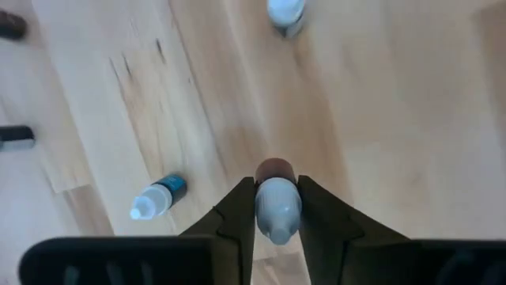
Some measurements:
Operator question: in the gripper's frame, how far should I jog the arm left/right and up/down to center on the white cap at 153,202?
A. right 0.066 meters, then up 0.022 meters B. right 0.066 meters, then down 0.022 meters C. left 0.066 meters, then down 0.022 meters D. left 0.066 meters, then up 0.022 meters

C. left 0.066 meters, then down 0.022 meters

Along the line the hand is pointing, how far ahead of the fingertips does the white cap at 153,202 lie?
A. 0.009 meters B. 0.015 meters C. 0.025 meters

C. 0.025 meters

